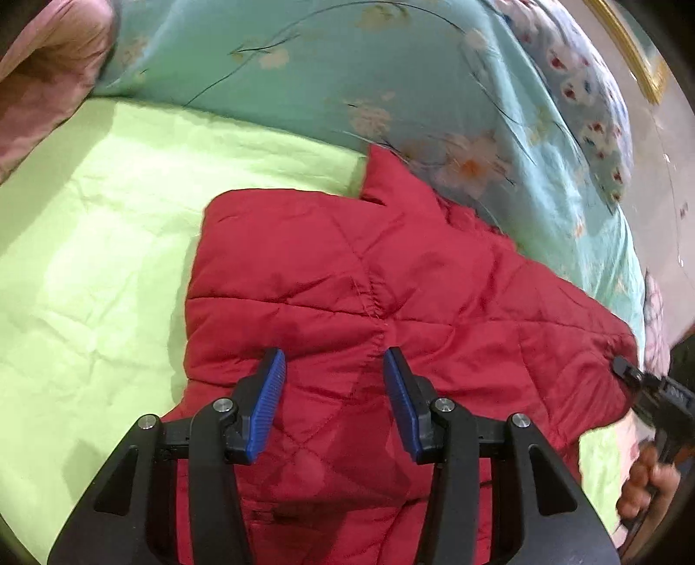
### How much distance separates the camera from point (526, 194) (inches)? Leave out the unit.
12.3

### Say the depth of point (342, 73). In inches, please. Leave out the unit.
9.1

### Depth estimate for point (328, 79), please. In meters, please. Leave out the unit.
0.237

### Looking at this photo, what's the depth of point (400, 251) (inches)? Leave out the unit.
5.9

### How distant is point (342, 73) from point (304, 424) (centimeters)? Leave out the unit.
32.2

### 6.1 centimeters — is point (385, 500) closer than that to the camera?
No

